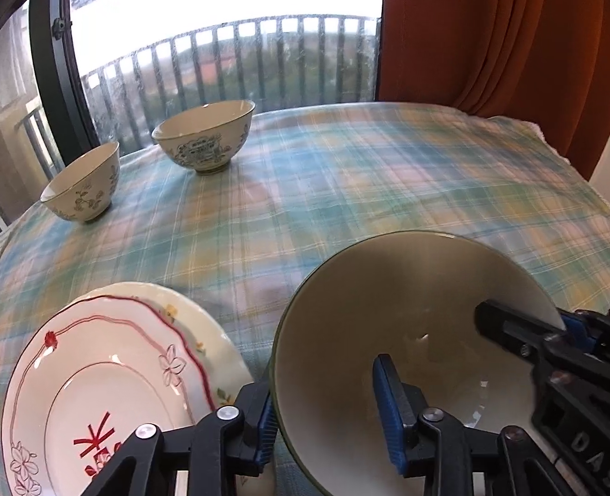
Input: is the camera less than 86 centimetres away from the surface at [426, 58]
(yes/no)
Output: yes
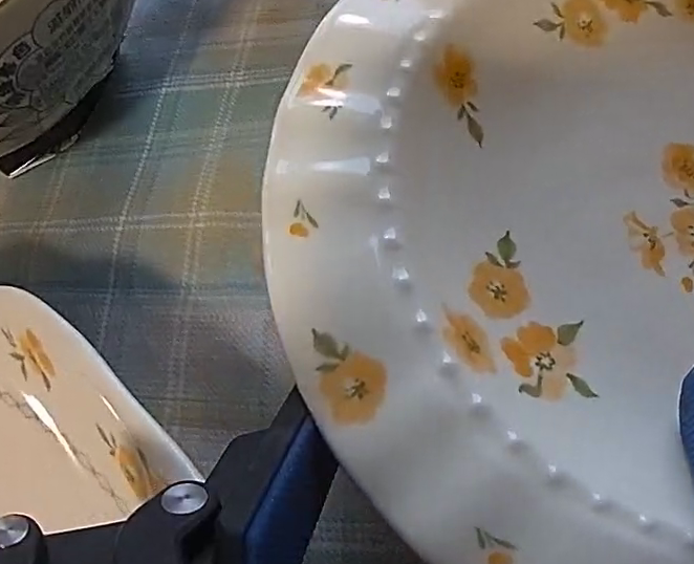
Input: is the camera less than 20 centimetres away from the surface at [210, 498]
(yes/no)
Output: yes
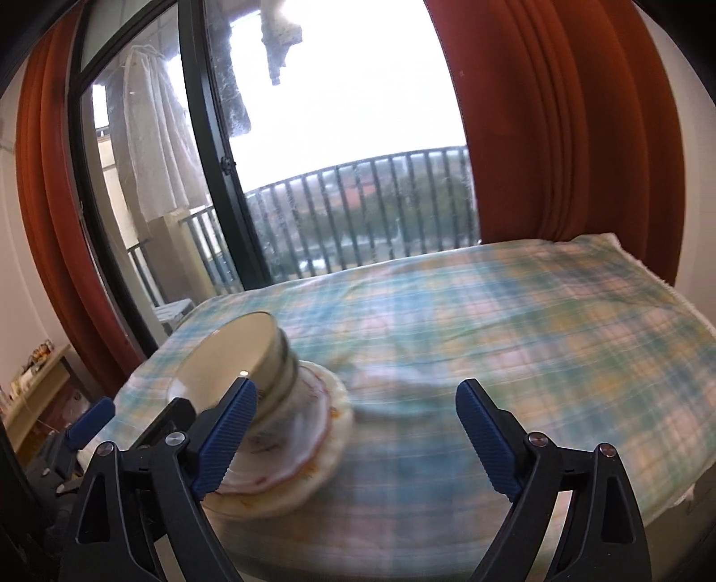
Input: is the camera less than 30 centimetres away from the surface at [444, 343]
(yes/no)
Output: no
